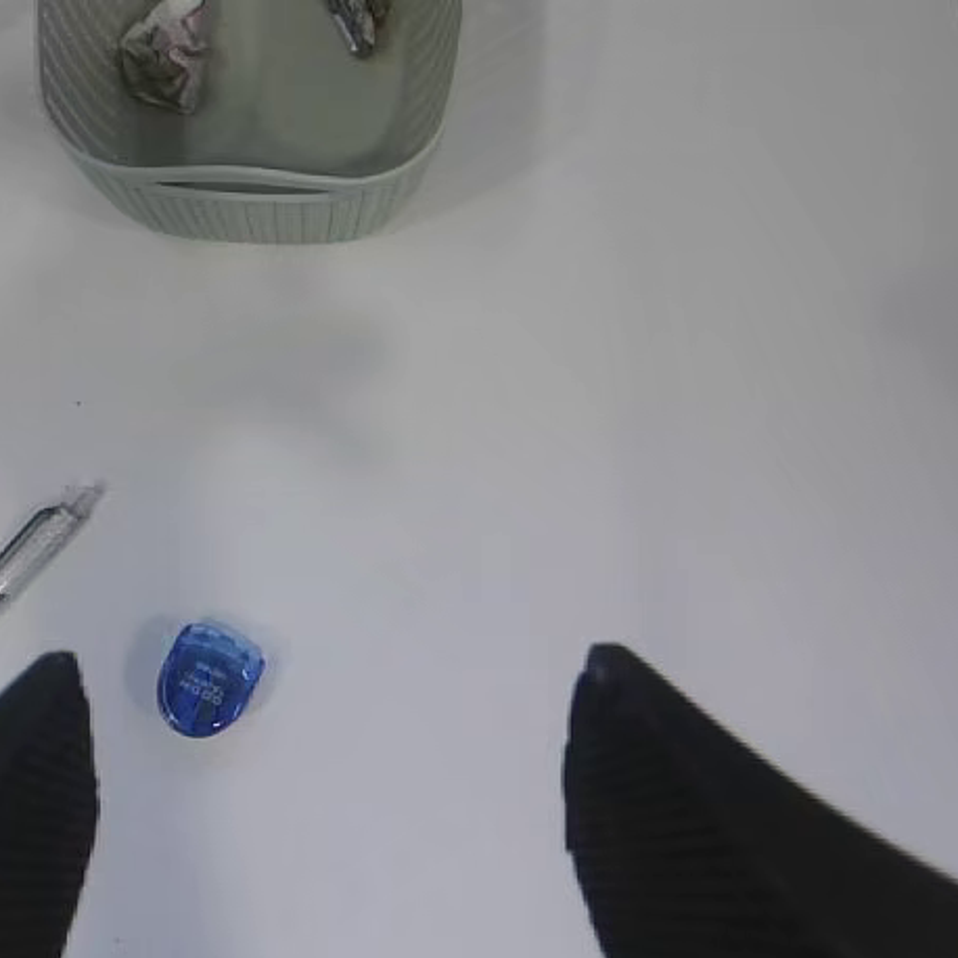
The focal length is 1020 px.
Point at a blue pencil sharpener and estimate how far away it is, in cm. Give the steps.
Location: (214, 664)
Endpoints: (181, 733), (232, 630)
Apparent span = sqrt((232 - 181)^2 + (733 - 630)^2) = 115 px
Actual span: about 4.4 cm
Depth = focal length * actual span / apparent span = 1020 * 4.4 / 115 = 39.0 cm
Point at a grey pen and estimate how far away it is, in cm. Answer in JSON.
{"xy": [51, 528], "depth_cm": 41.8}
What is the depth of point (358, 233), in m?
0.435
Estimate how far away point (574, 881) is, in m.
0.402
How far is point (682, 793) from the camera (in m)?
0.087
